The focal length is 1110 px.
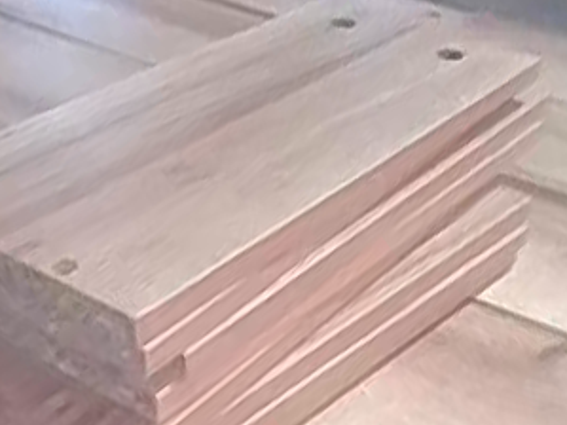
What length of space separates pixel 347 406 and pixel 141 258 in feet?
0.462

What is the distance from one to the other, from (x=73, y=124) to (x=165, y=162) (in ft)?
0.168

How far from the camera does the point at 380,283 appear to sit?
473 mm

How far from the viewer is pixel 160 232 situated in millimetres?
389

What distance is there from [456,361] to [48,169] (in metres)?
0.206

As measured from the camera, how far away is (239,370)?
1.326ft

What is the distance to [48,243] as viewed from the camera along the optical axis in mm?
375

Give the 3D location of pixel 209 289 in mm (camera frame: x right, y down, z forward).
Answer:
(-25, 26, 371)

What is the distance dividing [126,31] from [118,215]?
556mm

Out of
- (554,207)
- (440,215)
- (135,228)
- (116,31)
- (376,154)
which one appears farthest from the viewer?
(116,31)

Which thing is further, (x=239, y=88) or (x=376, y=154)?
(x=239, y=88)

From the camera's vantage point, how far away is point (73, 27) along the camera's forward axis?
35.73 inches

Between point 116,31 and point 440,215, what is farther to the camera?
point 116,31

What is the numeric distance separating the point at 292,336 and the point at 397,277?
0.074 meters

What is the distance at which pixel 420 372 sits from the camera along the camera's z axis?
0.498 metres

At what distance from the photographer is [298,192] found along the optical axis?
1.381 ft

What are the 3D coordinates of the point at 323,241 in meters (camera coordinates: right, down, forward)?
(0.015, 0.011, 0.430)

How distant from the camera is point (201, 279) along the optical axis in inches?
14.48

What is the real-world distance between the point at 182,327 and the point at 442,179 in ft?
0.608

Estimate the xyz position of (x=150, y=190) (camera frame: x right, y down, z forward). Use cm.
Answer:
(-5.0, -0.8, 41.5)

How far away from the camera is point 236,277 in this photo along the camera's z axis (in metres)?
0.383

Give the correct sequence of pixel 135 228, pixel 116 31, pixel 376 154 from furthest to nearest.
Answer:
pixel 116 31 → pixel 376 154 → pixel 135 228
